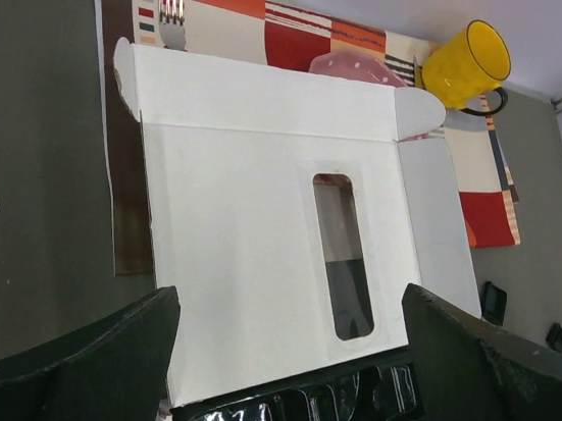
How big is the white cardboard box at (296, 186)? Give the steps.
Real size ≈ 26.0 cm
Edges: (277, 70), (327, 365)
Size in pixels = √((327 - 277)² + (365 - 70)²) = 299 px
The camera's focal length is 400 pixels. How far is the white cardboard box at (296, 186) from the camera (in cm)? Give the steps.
Distance from the camera = focal length × real size / size in pixels = 400 × 26.0 / 299 = 34.8 cm
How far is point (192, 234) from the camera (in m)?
0.30
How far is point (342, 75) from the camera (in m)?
0.49
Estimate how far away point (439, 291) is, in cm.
39.0
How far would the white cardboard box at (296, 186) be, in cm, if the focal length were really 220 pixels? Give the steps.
Distance from the camera = focal length × real size / size in pixels = 220 × 26.0 / 299 = 19.1 cm
